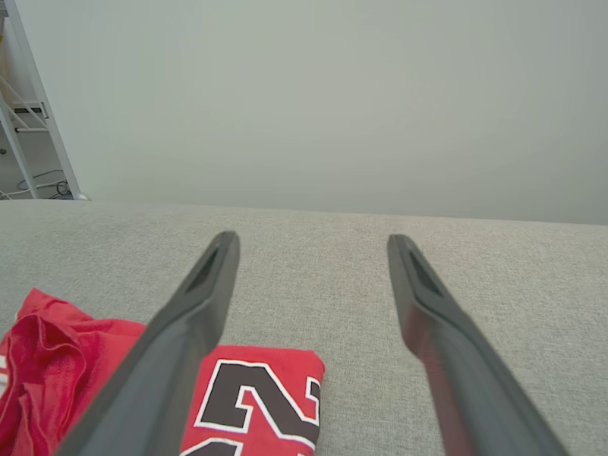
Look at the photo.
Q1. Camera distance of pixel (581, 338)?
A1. 0.276 m.

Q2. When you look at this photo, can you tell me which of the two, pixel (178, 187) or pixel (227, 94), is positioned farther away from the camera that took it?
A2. Pixel (178, 187).

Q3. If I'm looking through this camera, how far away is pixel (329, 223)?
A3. 0.457 m.

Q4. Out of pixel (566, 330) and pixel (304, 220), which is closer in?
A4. Pixel (566, 330).

